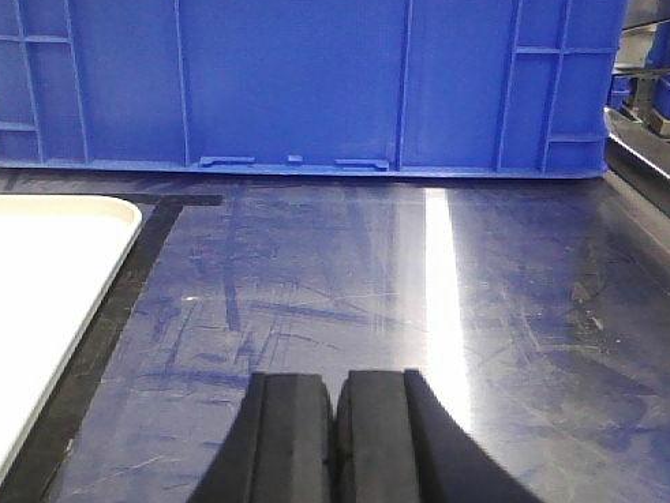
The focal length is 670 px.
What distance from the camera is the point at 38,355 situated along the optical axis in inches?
10.26

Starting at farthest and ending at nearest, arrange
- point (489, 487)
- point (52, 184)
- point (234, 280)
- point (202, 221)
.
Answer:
1. point (52, 184)
2. point (202, 221)
3. point (234, 280)
4. point (489, 487)

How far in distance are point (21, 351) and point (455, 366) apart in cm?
16.9

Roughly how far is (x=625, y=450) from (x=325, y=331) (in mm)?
120

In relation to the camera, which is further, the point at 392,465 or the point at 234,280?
the point at 234,280

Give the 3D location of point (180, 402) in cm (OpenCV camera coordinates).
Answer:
(-5.5, 5.4, 24.1)

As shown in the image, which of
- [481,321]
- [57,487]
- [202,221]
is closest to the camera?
[57,487]

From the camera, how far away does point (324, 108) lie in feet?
1.419

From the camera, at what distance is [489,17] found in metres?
0.407

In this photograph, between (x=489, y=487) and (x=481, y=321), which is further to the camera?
(x=481, y=321)

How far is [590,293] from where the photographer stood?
0.318m

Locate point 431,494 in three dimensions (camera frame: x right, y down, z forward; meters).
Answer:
(0.012, 0.030, 0.085)

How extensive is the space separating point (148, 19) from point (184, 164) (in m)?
0.092

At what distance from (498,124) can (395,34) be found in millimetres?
89

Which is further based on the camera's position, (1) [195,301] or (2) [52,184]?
(2) [52,184]

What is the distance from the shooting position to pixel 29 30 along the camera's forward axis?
0.410m

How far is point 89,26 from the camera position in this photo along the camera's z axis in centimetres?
40.9

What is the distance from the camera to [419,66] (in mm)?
420

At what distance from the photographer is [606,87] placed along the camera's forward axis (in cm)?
42.8

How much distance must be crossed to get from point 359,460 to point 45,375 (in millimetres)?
177

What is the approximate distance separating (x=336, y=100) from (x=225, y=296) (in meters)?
0.177

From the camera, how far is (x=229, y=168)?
442mm

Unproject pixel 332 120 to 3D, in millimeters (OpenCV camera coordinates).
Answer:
(-2, -85, 436)
